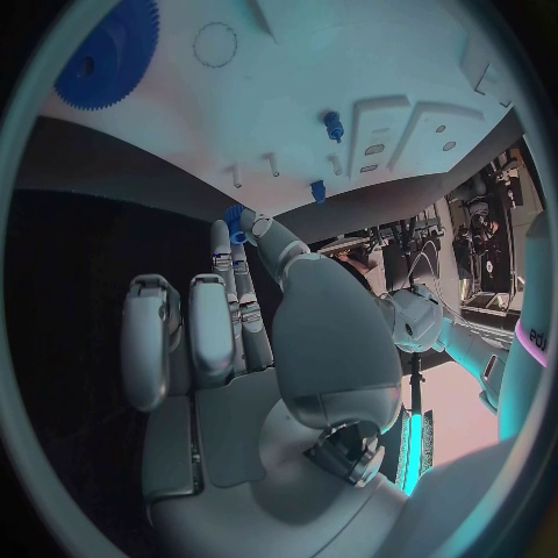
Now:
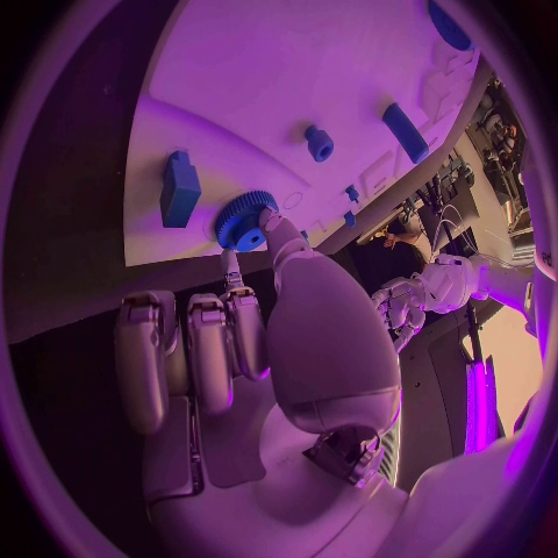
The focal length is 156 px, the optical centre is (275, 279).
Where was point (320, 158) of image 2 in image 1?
moved
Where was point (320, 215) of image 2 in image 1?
[274, 146]
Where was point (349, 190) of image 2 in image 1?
[330, 118]
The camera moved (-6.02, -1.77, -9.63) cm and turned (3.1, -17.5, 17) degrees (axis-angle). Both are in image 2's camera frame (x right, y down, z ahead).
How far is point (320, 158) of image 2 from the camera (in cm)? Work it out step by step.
Match in image 1: it moved, so can't triangulate
Estimated depth ≈ 7.5 cm
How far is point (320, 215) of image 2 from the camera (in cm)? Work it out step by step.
Match in image 1: (274, 146)
Lens distortion: too large to triangulate
Estimated depth ≈ 23.2 cm
